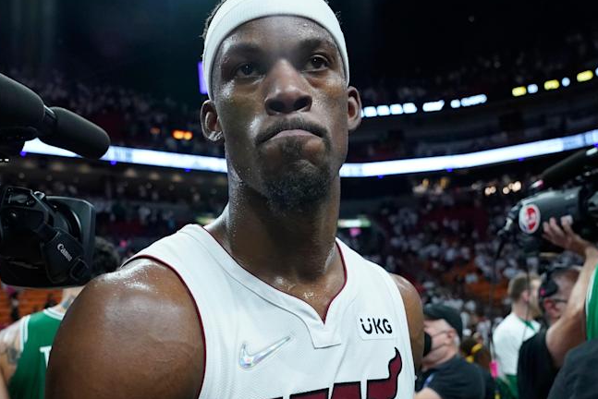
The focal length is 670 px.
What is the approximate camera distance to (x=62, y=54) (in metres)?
24.4

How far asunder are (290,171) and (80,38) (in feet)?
80.5

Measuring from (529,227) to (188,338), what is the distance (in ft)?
6.89

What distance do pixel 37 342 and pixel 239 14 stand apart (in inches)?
86.4

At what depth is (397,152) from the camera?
28857mm

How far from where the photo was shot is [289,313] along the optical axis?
1.61 m

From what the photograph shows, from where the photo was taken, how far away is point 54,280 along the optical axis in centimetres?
136

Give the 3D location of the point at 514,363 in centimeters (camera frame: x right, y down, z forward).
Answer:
(178, 136, 554)

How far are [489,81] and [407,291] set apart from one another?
2694 cm

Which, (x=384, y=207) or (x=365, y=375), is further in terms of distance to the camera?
(x=384, y=207)

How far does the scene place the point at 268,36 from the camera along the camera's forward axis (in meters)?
1.76

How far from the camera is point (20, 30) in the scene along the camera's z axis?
21.6 metres

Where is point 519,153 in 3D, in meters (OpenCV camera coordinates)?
(8.55, -1.76, 26.28)

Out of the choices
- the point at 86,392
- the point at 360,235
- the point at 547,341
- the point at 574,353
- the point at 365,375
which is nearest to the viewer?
the point at 574,353

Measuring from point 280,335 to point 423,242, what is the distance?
24528 mm

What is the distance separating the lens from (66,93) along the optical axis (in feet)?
74.6

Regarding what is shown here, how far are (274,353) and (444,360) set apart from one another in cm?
262

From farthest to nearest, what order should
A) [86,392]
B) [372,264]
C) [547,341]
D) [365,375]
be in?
[547,341] → [372,264] → [365,375] → [86,392]

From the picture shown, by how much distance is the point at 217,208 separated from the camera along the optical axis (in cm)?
2596

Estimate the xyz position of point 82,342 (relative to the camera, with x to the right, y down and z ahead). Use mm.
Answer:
(-436, 288, 1332)

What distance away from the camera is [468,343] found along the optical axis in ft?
20.0

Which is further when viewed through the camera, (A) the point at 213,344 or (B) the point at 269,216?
(B) the point at 269,216

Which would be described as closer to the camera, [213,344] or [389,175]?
[213,344]
